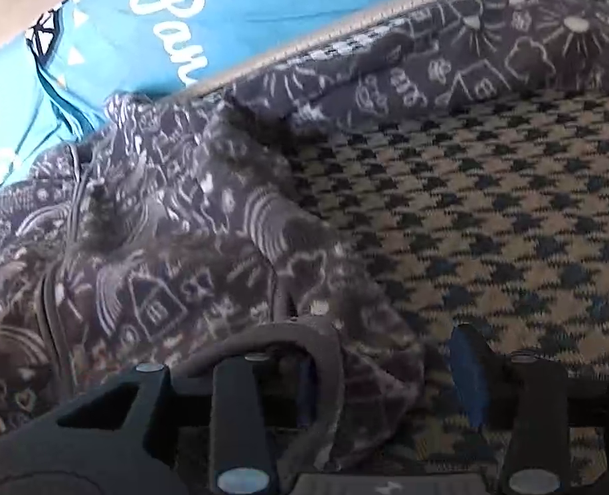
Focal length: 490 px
- sensor-to-point at (470, 317) distance: 19.9 centimeters
- depth to the point at (216, 261): 24.6 centimeters
- point-to-point distance the point at (554, 193)–the point at (311, 24): 39.4 centimeters
- measured distance the point at (234, 111) to the point at (299, 272): 12.8 centimeters
- camera range to the point at (311, 24): 52.7 centimeters
- the point at (471, 248) range from camera: 22.7 centimeters
- closest to lens, the point at (554, 193) or the point at (234, 111): The point at (554, 193)
